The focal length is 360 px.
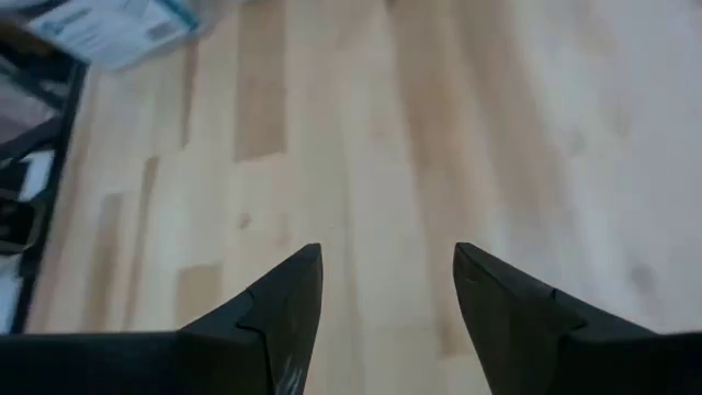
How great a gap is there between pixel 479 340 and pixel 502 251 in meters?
0.118

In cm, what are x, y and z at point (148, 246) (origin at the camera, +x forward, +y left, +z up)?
(27.3, 16.1, -3.6)

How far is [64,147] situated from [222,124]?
7.34 inches

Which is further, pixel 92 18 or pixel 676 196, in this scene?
pixel 92 18

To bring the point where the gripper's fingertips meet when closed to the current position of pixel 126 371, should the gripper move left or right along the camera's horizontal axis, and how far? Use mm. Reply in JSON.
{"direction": "left", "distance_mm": 33}

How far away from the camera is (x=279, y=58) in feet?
0.978

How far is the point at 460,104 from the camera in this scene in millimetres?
232

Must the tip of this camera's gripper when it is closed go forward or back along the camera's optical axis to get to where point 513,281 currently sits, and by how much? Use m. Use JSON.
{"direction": "back", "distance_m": 0.031}

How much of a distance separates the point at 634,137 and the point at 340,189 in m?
0.172

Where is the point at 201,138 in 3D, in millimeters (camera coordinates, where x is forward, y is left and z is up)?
(294, 129, 51)

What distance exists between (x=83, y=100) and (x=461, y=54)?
377 mm

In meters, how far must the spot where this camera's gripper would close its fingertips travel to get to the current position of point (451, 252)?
0.104

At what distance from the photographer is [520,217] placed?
0.647ft

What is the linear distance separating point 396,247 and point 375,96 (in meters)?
0.112

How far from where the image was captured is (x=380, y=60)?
0.264m

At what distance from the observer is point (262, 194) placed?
256mm

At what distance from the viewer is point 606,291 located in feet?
0.569

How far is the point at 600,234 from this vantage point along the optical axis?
182 millimetres

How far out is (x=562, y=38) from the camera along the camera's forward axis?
0.738 ft

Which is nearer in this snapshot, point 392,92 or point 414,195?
point 414,195

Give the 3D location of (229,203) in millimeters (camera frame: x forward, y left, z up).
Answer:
(263, 94, -3)

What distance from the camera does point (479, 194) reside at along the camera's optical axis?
0.684 ft

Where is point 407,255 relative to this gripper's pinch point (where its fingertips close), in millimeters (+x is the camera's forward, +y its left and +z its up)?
(101, -20, -14)

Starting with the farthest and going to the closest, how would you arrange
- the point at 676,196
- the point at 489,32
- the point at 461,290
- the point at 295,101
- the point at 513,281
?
the point at 295,101
the point at 489,32
the point at 676,196
the point at 461,290
the point at 513,281

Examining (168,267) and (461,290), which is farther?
(168,267)

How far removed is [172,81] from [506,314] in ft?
1.165

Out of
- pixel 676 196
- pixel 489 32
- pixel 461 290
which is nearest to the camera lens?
pixel 461 290
